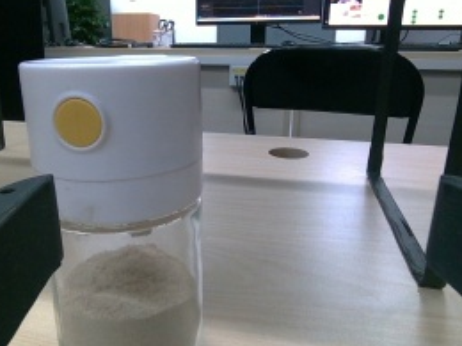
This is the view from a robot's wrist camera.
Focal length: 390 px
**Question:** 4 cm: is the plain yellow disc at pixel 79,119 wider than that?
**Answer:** nope

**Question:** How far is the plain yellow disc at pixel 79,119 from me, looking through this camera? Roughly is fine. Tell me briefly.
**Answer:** The plain yellow disc at pixel 79,119 lies at roughly 12 cm from the camera.

